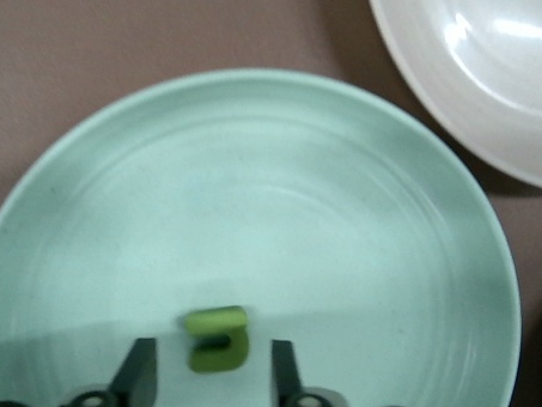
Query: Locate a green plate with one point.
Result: x=95, y=211
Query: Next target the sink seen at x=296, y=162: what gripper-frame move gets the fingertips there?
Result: I'd need a view that shows the sink, and this one doesn't.
